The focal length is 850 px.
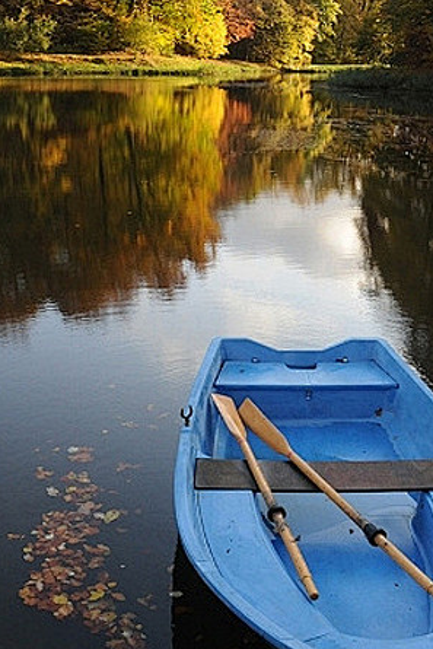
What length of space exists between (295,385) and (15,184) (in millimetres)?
11089

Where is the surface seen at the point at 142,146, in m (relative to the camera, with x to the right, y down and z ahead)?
(-1.82, -4.35, 20.50)

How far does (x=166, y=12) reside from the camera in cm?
5267

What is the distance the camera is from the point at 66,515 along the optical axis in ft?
17.2

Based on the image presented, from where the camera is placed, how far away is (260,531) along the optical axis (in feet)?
13.6

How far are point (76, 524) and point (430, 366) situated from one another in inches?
158

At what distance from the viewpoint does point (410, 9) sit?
3333cm

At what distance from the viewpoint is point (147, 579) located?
4.67 metres

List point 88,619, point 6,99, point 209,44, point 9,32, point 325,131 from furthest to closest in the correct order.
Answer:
1. point 209,44
2. point 9,32
3. point 6,99
4. point 325,131
5. point 88,619

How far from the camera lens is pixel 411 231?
13.0m

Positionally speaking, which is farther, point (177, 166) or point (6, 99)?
point (6, 99)

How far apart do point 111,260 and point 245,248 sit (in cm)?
203

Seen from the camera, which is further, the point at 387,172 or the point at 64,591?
the point at 387,172

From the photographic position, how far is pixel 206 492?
4504 millimetres

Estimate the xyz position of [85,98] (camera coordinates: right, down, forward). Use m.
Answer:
(-5.10, -8.77, 32.45)

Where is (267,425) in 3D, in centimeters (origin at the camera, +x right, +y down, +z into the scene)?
(31, 60, 515)

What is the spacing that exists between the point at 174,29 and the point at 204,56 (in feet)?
18.2

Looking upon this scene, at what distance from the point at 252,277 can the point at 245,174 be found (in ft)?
25.5

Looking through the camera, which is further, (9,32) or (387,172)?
(9,32)

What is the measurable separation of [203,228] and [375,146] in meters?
10.5

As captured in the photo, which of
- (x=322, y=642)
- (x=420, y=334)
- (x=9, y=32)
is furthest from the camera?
(x=9, y=32)

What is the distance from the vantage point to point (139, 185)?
52.4 feet

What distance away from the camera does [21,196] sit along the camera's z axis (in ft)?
48.1
